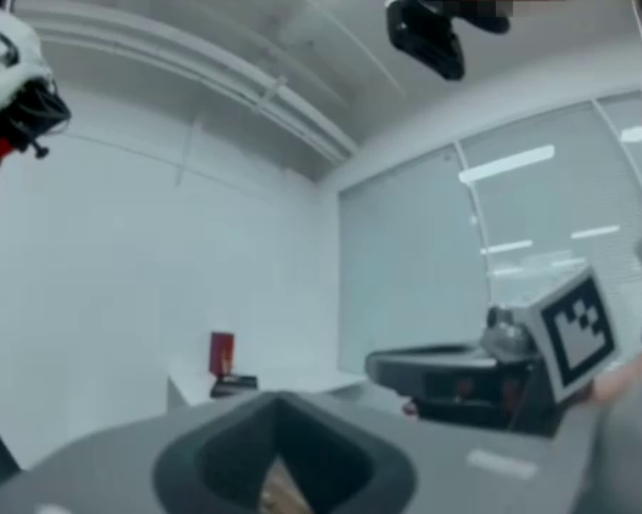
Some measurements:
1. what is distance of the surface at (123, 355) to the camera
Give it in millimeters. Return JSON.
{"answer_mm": 784}
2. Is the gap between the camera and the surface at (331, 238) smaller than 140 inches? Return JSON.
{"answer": true}
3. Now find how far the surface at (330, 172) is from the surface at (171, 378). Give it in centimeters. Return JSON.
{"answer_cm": 229.5}
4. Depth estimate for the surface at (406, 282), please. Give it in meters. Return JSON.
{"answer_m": 1.489}
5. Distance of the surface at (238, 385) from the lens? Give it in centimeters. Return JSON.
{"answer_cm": 89.7}
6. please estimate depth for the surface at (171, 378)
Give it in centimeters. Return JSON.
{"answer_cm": 87.9}
